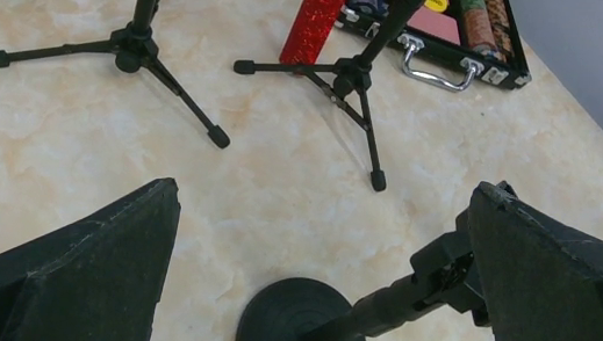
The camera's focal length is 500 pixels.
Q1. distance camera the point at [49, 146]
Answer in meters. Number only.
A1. 0.411

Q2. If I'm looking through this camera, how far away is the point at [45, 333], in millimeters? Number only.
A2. 84

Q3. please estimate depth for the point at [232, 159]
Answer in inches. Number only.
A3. 18.6

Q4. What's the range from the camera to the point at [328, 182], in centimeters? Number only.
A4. 50.5

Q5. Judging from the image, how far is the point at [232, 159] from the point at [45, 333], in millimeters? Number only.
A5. 392

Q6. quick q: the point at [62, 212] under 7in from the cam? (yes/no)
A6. no

